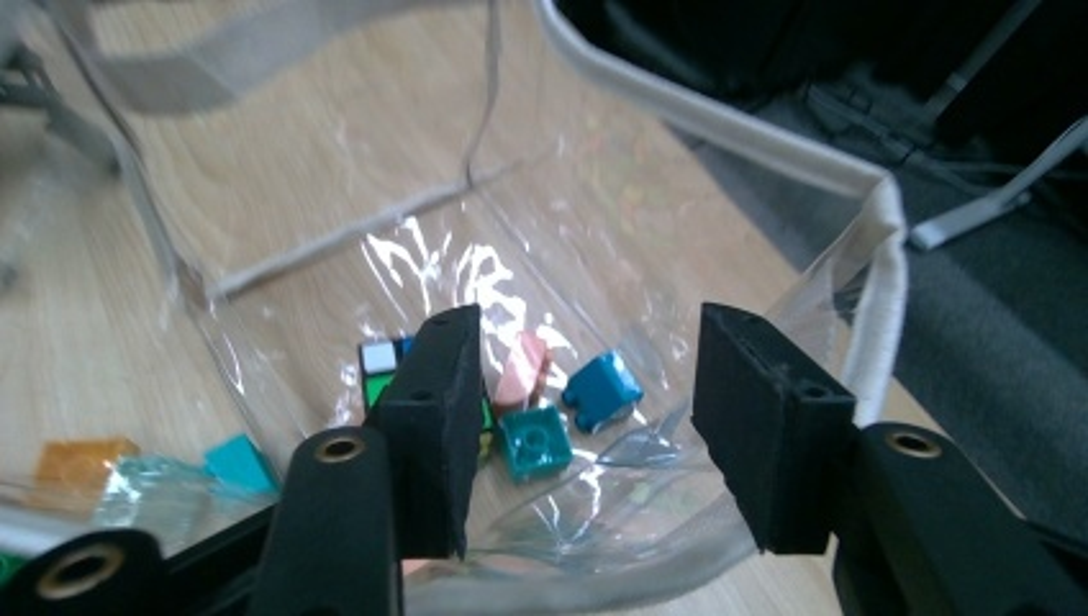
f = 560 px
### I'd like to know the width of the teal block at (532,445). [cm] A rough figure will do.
about 3 cm

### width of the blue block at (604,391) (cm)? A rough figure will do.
about 4 cm

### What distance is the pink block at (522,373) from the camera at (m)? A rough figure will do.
about 0.30 m

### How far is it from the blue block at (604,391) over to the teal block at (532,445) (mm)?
about 49 mm

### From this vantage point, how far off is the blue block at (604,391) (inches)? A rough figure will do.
about 12 in

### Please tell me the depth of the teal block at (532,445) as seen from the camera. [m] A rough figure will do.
about 0.29 m

